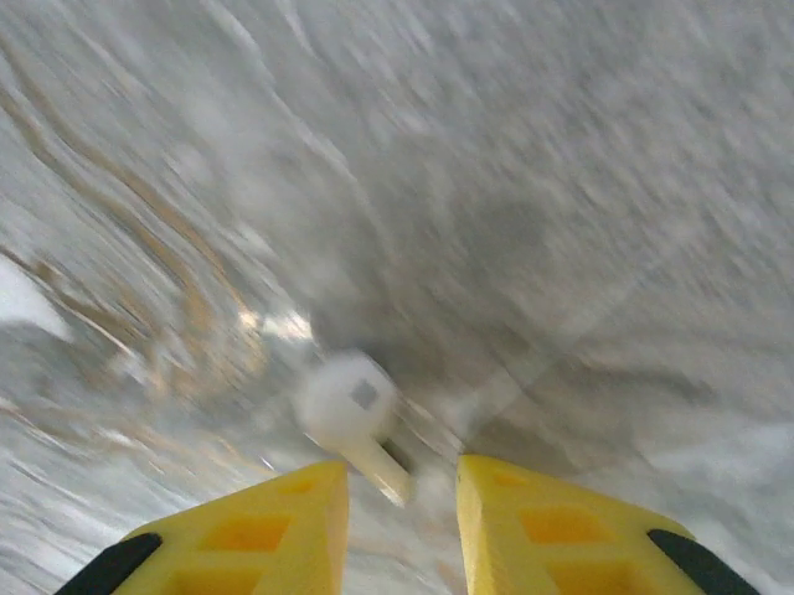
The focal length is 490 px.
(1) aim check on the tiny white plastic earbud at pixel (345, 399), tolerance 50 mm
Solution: yep
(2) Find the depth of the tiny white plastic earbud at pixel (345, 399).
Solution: 87 mm
